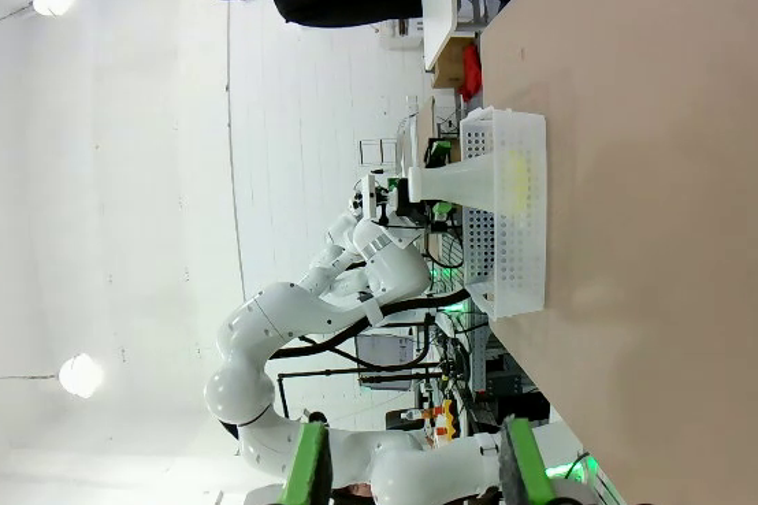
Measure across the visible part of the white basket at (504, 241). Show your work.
Physical span: about 27.7 cm
Edges: (503, 111), (507, 315)
Span in pixels = sqrt((507 - 503)^2 + (315 - 111)^2) = 204 px
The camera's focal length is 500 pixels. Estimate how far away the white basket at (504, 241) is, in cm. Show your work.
Distance = focal length * physical span / span in pixels = 500 * 27.7 / 204 = 67.9 cm
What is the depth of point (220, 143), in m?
3.874
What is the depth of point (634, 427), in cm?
43.2
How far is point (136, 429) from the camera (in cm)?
421.0
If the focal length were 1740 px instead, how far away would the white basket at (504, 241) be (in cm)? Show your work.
Distance = focal length * physical span / span in pixels = 1740 * 27.7 / 204 = 236.3 cm
